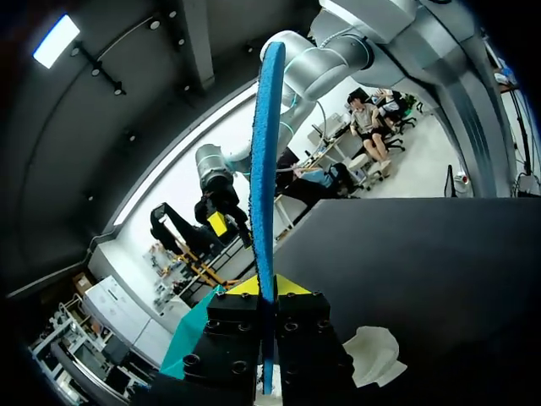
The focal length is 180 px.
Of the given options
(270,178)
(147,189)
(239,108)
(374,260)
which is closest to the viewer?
(270,178)

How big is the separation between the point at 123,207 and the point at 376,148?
4.256 metres

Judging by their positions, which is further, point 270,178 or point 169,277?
point 169,277

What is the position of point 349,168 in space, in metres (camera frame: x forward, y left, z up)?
(2.270, -1.118, 0.536)

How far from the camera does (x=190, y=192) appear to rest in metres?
2.984

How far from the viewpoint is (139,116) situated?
207.9 cm

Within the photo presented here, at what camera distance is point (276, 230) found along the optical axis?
125.11 inches

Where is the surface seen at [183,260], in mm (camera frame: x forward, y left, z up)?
(2648, 1435, -880)

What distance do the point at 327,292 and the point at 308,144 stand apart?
3.246m

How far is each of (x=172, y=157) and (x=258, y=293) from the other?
3.236m

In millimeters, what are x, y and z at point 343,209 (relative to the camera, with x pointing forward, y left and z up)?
(725, -322, -9)

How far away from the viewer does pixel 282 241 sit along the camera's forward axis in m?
0.988

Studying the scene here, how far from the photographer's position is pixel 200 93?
8.602 ft

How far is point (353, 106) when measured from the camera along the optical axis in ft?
8.031

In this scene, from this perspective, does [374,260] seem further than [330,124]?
No

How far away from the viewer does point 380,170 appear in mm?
2084

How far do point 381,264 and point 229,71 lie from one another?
3763 millimetres

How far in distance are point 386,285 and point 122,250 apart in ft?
13.765

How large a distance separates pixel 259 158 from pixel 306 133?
3581 mm

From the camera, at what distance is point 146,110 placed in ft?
6.932

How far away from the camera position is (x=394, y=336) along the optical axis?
0.595ft

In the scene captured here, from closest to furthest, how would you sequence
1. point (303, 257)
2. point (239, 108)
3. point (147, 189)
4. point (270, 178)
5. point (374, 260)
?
point (270, 178) → point (374, 260) → point (303, 257) → point (147, 189) → point (239, 108)

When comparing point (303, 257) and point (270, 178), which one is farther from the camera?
point (303, 257)
